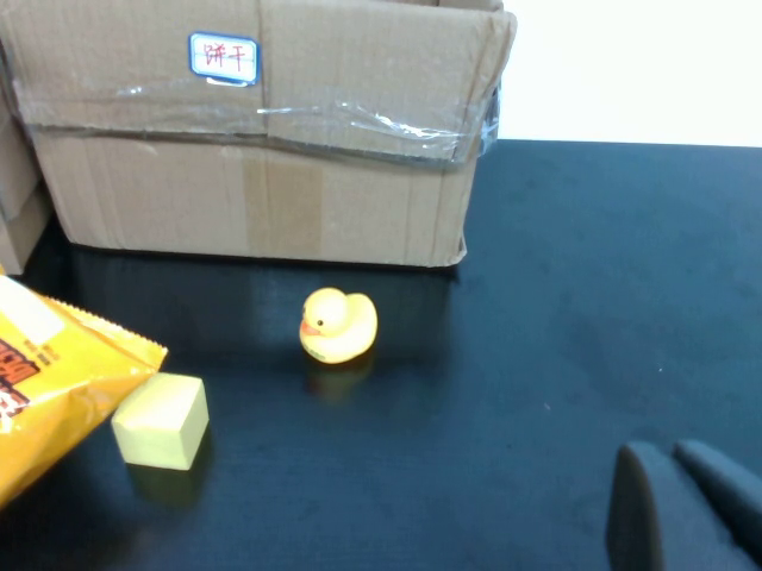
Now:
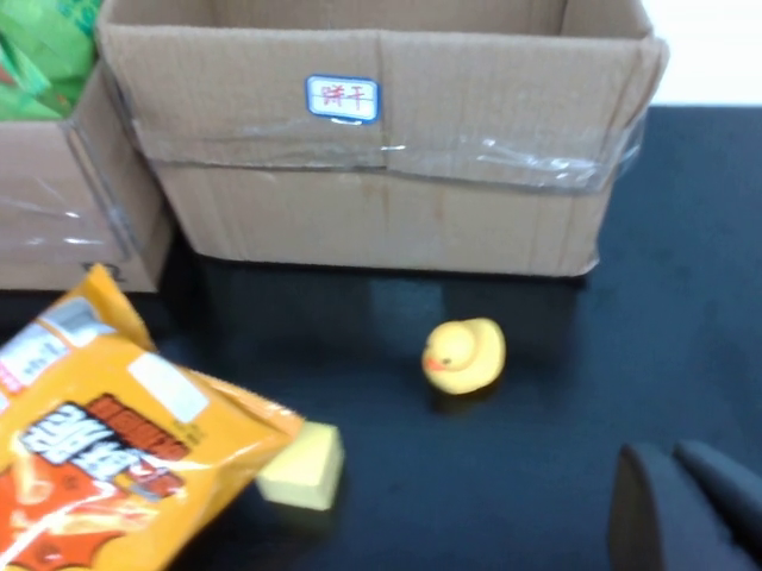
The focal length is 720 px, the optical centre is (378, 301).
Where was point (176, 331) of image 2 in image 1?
hidden
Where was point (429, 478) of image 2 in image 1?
[301, 437]
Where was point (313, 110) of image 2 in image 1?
[195, 69]
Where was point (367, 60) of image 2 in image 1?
[248, 18]
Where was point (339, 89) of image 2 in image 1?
[221, 48]
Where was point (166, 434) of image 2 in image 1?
[14, 352]
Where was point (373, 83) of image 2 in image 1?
[253, 43]
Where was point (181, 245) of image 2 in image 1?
[54, 231]
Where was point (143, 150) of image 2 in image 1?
[21, 115]
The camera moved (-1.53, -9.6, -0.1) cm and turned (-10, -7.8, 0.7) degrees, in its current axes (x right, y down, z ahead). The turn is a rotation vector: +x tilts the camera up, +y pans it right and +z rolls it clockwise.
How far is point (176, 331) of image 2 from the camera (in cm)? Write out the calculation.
In image 1: hidden, so can't triangulate
Estimated depth ≈ 48.4 cm
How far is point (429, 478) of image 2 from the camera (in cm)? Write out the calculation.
In image 1: (301, 437)
Lens distortion: small
With the camera's turn undone = (301, 437) rotated by (10, 7.8, -0.7) degrees = (401, 310)
Disparity in y = 310 − 478 = -168 px
Pixels from centre = 310 − 301 = 9 px
Depth = (focal length × move down − pixels from centre × move ahead) / disparity = (720 × (-9.6) − 9 × (-0.1)) / (-168) = (-6912 − (-0.9)) / (-168) = -6911.1 / (-168) = 41.1 cm
